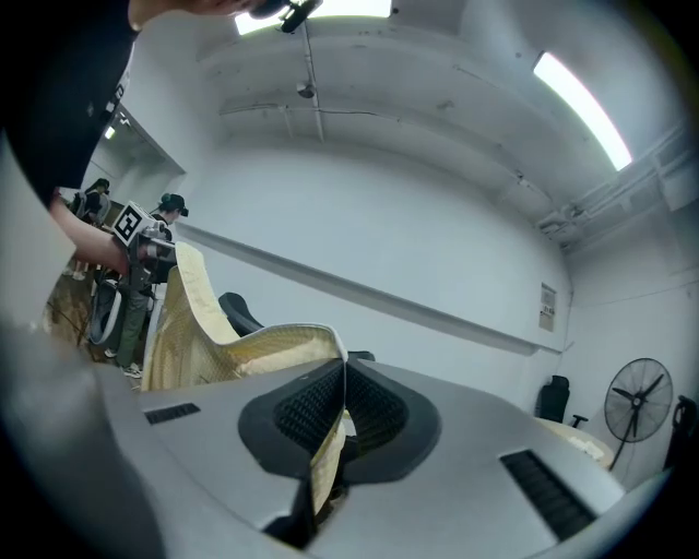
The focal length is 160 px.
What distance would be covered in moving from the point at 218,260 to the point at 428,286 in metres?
2.208

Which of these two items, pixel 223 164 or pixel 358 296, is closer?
pixel 358 296

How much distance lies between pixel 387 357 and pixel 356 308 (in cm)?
52.6

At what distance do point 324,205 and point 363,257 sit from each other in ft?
2.140

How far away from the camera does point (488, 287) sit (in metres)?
1.370

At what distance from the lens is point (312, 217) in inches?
60.30

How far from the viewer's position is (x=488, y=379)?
128.2 cm

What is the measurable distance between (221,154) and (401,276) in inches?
120.57

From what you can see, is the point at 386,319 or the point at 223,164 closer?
the point at 386,319

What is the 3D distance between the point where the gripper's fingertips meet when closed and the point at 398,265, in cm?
139.7

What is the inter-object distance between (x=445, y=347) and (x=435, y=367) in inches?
8.20

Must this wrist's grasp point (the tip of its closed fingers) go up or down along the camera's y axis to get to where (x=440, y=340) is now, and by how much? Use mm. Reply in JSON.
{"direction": "down", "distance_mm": 542}

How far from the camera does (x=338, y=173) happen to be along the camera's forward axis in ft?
5.362

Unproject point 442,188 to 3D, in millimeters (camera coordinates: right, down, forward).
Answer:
(1059, -1008, 1594)

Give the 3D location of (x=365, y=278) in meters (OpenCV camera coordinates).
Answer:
(0.139, 0.013, 1.408)

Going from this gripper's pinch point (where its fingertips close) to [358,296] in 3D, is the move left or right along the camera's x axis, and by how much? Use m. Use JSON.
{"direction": "right", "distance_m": 0.095}

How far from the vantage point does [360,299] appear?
4.900 feet

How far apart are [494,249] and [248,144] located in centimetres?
345.2

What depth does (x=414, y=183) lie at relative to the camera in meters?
1.600

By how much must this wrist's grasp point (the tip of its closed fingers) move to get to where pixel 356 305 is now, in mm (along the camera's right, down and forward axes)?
(75, 199, 1379)

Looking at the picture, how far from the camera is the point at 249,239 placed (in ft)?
4.953

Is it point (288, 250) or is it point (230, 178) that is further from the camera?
point (230, 178)

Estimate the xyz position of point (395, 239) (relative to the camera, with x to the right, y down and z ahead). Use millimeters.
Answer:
(431, -348, 1473)

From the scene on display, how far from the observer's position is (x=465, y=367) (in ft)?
4.356

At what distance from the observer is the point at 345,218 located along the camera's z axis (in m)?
1.521
